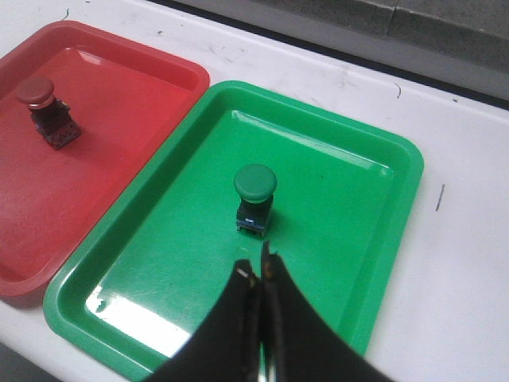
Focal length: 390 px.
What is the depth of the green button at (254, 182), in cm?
36.1
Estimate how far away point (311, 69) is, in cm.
53.7
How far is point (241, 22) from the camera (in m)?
0.59
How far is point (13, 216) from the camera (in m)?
0.40
